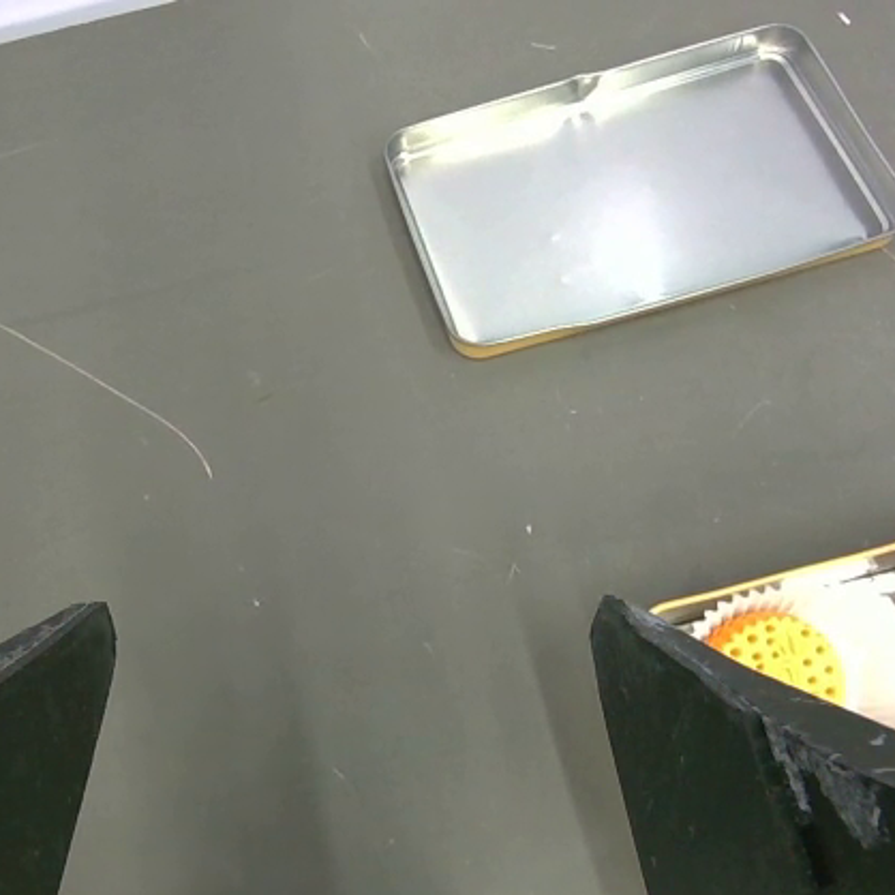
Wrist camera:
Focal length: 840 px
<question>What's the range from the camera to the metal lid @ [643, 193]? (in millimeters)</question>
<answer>360 mm from the camera.</answer>
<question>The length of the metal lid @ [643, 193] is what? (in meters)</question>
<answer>I'd put the metal lid @ [643, 193] at 0.200 m.</answer>
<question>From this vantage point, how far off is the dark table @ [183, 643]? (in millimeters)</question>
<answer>About 314 mm from the camera.</answer>
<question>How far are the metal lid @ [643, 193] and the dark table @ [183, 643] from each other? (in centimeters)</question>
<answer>My estimate is 27.1 cm.</answer>
